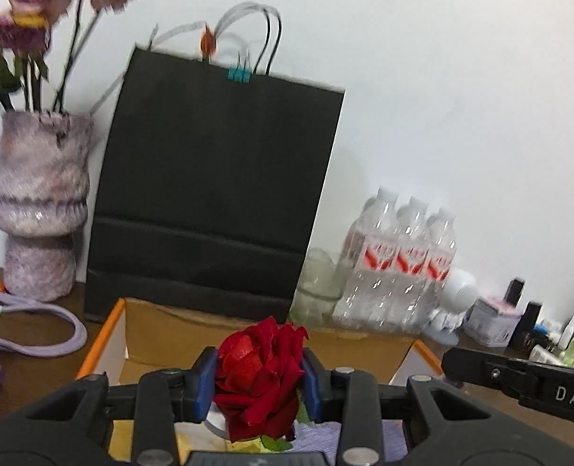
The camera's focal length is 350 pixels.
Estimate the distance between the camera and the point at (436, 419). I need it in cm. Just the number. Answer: 6.9
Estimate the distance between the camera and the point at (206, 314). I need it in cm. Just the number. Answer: 32.3
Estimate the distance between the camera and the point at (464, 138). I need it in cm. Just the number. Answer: 55.8
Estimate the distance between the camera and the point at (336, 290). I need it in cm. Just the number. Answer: 52.1
